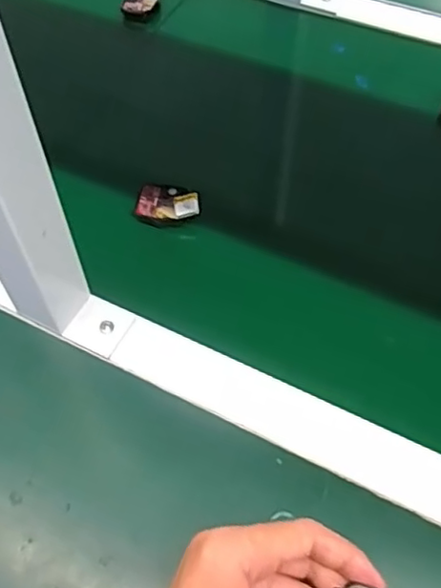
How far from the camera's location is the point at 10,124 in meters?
0.300

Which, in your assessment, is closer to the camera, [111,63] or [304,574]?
[304,574]

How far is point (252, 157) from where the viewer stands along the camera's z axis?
30.33 inches

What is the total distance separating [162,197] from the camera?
509 millimetres

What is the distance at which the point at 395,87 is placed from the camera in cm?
57.9

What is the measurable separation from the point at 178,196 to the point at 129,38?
256 mm

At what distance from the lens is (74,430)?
40.5 centimetres

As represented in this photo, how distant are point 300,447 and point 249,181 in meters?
0.452

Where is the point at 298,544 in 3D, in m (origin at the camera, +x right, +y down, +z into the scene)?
(0.038, 0.124, 0.314)

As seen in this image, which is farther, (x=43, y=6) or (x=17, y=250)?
(x=43, y=6)

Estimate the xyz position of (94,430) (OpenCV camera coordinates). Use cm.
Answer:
(-8.2, 8.8, 40.5)

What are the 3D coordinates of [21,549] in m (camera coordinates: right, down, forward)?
(-0.118, 0.151, 0.367)

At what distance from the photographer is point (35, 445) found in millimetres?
401

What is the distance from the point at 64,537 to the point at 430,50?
0.526m

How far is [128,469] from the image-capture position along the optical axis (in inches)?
15.47

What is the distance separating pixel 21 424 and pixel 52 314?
75 mm

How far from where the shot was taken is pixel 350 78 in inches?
23.54

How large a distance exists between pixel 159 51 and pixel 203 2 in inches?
2.77

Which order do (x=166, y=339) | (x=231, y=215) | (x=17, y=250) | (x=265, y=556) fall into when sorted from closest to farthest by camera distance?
(x=265, y=556)
(x=17, y=250)
(x=166, y=339)
(x=231, y=215)

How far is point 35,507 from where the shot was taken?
38.2cm

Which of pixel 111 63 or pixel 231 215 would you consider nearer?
pixel 111 63

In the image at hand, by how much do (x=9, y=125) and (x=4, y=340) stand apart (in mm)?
188

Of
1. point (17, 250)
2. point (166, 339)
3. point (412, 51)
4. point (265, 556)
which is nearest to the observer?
point (265, 556)
